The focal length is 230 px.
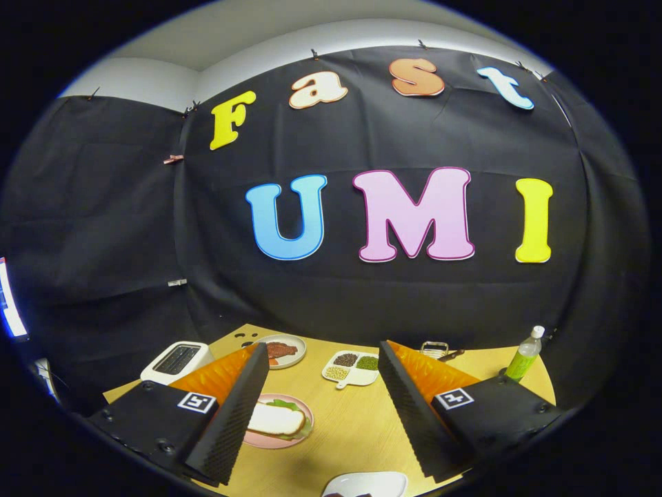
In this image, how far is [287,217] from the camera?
0.748 meters

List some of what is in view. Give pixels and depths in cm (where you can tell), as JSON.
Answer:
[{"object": "wooden table", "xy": [354, 421], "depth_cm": 33.9}, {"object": "white tray", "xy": [364, 482]}, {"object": "pale bread slice", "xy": [274, 420], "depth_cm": 31.7}, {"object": "white toaster", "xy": [176, 360], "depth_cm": 36.0}, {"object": "green bottle", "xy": [524, 355]}]

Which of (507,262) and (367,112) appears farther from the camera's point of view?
(367,112)

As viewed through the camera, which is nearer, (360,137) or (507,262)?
(507,262)

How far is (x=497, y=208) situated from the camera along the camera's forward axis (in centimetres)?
49.6

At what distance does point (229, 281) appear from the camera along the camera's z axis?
36.52 inches

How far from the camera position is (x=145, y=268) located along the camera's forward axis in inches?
30.11

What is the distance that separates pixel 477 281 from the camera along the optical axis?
55.0 centimetres

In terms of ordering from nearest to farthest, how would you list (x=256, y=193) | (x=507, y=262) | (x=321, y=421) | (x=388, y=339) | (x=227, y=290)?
1. (x=321, y=421)
2. (x=507, y=262)
3. (x=388, y=339)
4. (x=256, y=193)
5. (x=227, y=290)

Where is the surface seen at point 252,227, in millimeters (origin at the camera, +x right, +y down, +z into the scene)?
(-298, -93, 818)

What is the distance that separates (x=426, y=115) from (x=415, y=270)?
0.541 meters

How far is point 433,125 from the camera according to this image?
0.519 meters

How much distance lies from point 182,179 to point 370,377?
49.74 inches

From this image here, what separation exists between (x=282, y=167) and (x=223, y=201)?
32.5 centimetres

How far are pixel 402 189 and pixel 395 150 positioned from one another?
0.138 m

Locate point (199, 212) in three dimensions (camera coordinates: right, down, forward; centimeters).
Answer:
(-62.1, -20.4, 93.5)

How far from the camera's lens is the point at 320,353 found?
64.3 centimetres

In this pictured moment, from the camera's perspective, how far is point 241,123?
2.530ft
